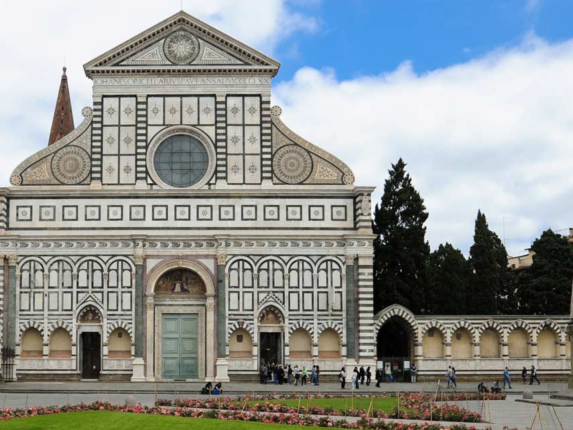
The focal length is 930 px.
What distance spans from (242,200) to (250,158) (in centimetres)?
256

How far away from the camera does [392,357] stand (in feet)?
181

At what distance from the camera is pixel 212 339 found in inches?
2058

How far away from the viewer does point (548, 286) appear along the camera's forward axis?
214 ft

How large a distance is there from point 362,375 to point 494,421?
24.4 metres

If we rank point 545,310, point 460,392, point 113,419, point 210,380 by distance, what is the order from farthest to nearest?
point 545,310 > point 210,380 > point 460,392 > point 113,419

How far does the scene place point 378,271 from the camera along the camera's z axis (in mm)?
60913

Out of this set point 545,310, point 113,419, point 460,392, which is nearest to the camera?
point 113,419

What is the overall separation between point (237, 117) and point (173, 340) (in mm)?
13401

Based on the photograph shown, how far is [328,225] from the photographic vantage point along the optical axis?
5327cm

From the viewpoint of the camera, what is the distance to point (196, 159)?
5408 centimetres

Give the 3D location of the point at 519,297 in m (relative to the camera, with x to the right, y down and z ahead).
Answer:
(17.36, 6.13, 68.81)

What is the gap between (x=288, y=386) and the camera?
157ft

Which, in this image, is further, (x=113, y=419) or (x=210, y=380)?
(x=210, y=380)

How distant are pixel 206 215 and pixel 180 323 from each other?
6.34 meters

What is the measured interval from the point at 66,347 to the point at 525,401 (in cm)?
2881

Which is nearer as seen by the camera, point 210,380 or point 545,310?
point 210,380

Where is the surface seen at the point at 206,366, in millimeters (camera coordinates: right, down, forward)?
(-4505, 8554, 52268)

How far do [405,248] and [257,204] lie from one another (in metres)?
12.3

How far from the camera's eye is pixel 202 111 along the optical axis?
178 feet

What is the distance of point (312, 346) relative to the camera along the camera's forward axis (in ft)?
172

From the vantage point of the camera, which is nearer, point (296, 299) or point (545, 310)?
point (296, 299)

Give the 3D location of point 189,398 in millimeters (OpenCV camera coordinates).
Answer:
(-3800, 7230, 36431)
